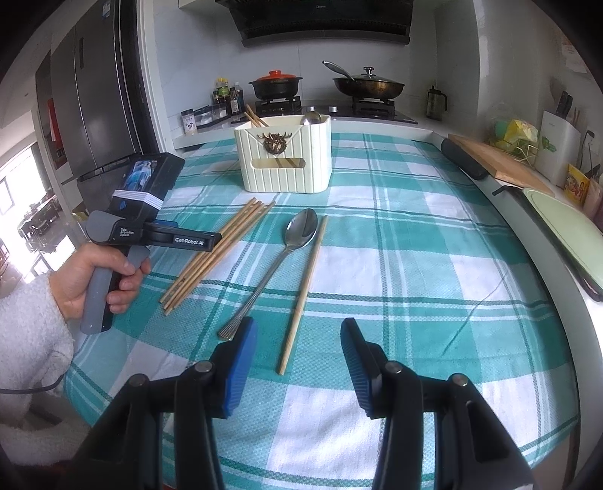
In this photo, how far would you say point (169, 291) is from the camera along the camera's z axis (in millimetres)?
252

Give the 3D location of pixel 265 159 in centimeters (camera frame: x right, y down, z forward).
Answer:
(-5.5, -17.4, 37.1)

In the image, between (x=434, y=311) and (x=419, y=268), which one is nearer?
(x=434, y=311)

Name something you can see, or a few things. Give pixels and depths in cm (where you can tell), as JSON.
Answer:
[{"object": "single chopstick", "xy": [305, 287], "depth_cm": 24.2}, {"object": "fridge", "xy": [97, 113]}, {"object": "cream utensil holder", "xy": [284, 156], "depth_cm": 35.9}, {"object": "cutting board", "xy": [497, 162]}, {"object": "pan", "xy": [369, 87], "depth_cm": 69.8}, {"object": "black pot", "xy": [276, 85], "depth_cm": 80.1}]

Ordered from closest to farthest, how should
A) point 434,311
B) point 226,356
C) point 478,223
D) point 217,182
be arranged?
point 226,356, point 434,311, point 478,223, point 217,182

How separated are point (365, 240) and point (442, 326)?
150 mm

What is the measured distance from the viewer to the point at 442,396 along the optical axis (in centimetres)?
6.2

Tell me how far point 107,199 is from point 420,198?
155.4 cm

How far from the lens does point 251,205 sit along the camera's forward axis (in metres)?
0.379

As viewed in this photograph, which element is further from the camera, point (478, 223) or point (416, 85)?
point (416, 85)

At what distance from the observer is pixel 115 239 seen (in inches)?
6.37

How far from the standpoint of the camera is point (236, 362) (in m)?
0.083

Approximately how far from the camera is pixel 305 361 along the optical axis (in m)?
0.185

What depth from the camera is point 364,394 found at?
72 millimetres

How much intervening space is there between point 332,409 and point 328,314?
0.306 feet

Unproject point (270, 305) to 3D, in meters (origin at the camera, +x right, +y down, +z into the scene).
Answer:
(-0.028, 0.045, 0.233)

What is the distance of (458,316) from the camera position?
0.196 meters

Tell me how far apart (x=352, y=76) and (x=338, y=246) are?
3.003 ft
